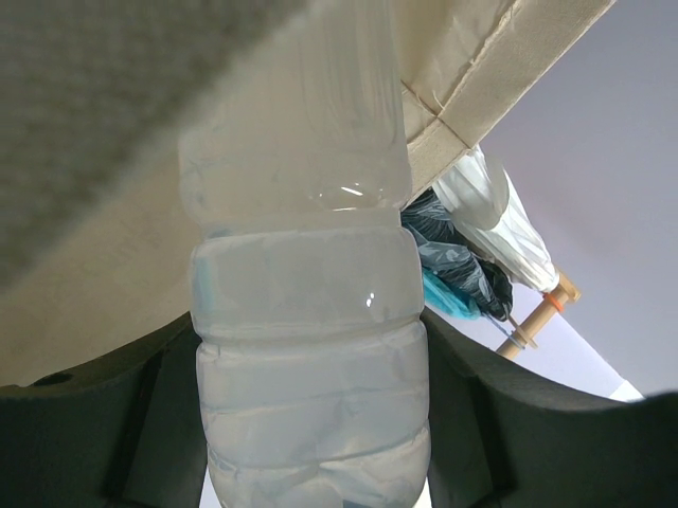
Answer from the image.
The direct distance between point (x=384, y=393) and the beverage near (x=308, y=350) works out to 20 millimetres.
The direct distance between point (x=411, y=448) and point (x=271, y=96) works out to 89 millimetres.
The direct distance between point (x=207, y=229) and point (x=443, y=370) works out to 66 millimetres.
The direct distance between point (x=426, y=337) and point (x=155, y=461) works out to 68 millimetres.
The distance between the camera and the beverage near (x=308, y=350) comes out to 92 millimetres.
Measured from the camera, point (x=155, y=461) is 86 millimetres away.
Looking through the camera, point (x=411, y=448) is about 97 millimetres away.
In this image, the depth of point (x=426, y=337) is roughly 106 millimetres.
